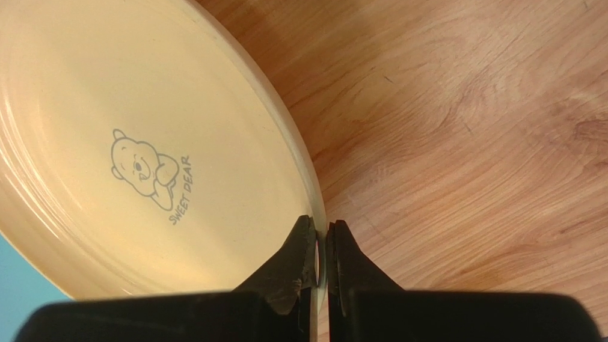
Report the depth value at the spot at <314, 190>. In inches, please. 5.4 inches
what depth is the spot at <14, 130> at
In inches, please. 7.9 inches
Tell me the distance from the viewpoint to the spot at <264, 193>. In inches, please. 6.8 inches
Which is farther away in this picture, the spot at <308, 302> or the spot at <122, 28>? the spot at <122, 28>
Camera distance of the spot at <183, 83>? In inches, please. 6.3 inches
Give the depth of the spot at <374, 221> relative to the camera. In inches, please. 7.5 inches
I'm wondering how far the spot at <183, 83> is from the spot at <122, 28>. In inches, please. 1.2 inches
Taking depth into account, what's the distance between the spot at <264, 193> and the spot at <308, 302>? In inches, please. 4.0 inches
